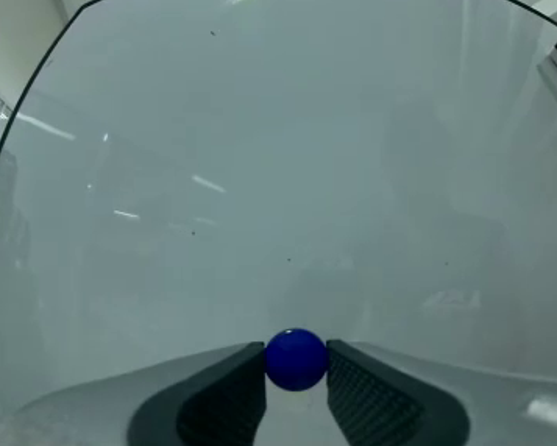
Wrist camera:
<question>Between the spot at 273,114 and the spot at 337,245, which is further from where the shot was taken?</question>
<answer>The spot at 273,114.</answer>
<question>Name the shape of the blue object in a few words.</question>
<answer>Round, like a ball</answer>
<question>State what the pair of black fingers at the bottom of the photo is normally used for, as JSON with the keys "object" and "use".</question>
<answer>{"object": "pair of black gripper fingers", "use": "grasping and holding objects"}</answer>
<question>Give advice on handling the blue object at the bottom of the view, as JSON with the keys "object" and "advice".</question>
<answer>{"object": "blue ball", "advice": "Keep a steady, centred grip on both sides, and lower it gently before letting go, as it could roll away."}</answer>
